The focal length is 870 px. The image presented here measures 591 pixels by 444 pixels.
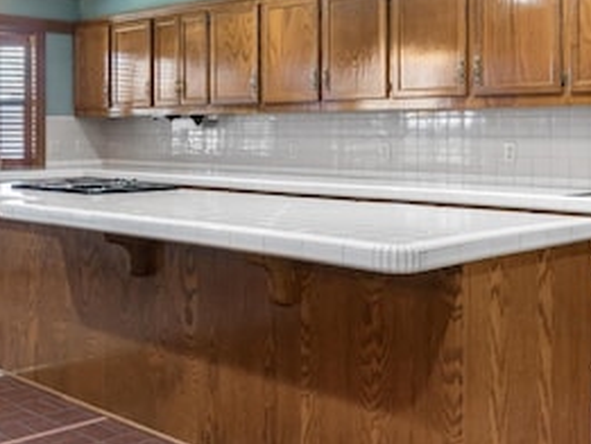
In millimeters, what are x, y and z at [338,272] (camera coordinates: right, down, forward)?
(136, 155, 2797)

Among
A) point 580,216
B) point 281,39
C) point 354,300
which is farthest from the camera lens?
point 281,39

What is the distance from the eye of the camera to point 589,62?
13.8 ft

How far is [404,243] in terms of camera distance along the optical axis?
7.48 feet

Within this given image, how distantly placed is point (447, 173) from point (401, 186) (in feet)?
2.08

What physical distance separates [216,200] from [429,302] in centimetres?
150

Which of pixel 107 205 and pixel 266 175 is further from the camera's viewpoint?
pixel 266 175

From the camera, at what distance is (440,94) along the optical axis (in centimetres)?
489

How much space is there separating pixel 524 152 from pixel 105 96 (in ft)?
12.5

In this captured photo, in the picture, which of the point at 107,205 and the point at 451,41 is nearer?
the point at 107,205

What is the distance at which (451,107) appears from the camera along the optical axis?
15.9 ft

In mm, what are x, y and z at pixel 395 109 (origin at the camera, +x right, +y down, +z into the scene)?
(603, -685, 5223)

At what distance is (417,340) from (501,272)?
322 millimetres

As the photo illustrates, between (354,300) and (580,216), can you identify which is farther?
(580,216)

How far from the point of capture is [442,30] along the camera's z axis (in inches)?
190

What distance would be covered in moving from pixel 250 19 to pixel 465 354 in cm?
396

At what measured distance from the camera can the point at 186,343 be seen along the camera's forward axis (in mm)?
3428

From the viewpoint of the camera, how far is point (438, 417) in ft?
8.48

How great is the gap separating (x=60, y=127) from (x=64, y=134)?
0.08 meters

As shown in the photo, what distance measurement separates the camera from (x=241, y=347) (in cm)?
319

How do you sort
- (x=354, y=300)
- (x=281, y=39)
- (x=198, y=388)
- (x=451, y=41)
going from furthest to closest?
(x=281, y=39) > (x=451, y=41) > (x=198, y=388) > (x=354, y=300)

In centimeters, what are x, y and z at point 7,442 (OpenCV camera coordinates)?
(-114, 86, 356)

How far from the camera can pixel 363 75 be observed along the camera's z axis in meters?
5.28
